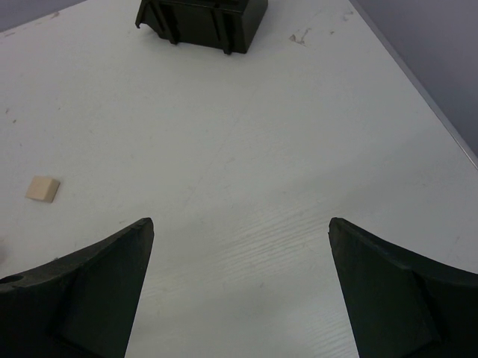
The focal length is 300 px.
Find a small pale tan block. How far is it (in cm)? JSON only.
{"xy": [43, 186], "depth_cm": 36.5}
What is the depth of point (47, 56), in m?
0.463
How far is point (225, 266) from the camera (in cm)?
30.9
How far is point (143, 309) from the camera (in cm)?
30.6
